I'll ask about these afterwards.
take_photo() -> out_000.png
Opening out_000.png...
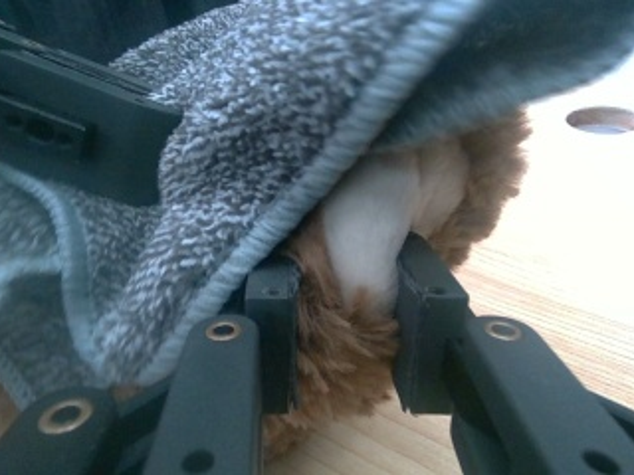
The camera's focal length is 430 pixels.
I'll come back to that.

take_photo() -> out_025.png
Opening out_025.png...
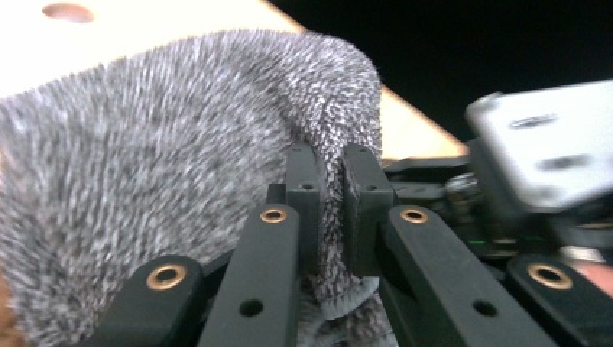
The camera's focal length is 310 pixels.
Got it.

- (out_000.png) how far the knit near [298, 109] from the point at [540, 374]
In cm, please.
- 6.5 centimeters.
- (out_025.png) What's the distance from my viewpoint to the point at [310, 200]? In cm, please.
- 8.7 centimeters.
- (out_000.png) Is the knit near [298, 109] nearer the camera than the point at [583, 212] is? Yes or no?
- Yes.
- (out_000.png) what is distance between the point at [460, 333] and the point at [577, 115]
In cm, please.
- 34.9 centimeters.
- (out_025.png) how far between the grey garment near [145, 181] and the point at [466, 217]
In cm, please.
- 15.2 centimeters.
